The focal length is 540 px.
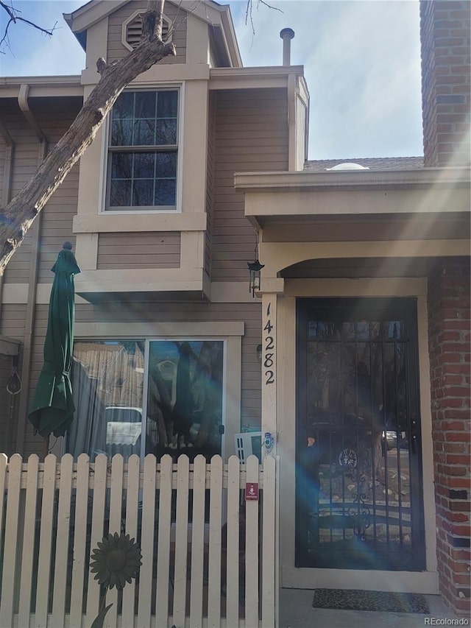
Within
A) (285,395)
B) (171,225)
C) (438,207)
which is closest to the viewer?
(438,207)

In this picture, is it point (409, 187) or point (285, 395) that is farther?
point (285, 395)

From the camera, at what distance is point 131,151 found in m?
6.09

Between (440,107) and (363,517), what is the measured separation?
334cm

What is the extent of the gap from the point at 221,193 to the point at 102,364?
2.35 metres

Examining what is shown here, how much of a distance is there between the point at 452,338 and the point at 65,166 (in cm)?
306

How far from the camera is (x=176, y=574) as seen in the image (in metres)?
3.41

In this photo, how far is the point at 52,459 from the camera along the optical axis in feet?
11.7

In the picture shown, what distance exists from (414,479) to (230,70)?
182 inches

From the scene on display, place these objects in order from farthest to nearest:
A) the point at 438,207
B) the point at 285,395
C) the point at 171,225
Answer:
the point at 171,225 > the point at 285,395 > the point at 438,207

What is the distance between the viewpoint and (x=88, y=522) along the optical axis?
4.73 metres

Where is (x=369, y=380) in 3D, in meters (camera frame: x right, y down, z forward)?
(1.15, 0.57, 4.59)

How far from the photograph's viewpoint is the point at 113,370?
591 cm

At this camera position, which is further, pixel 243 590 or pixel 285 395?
pixel 285 395

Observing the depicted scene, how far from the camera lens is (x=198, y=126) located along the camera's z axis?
5863 mm

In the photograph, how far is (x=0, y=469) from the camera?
11.6 ft

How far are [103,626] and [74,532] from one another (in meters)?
0.59

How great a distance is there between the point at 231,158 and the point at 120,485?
4058mm

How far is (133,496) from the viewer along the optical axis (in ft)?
11.4

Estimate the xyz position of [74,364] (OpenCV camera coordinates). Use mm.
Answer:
(-1786, 564, 5949)

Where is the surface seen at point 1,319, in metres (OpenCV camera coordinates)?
(-2.67, 0.06, 6.13)

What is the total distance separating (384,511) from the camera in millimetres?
4383

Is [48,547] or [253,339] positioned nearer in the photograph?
[48,547]
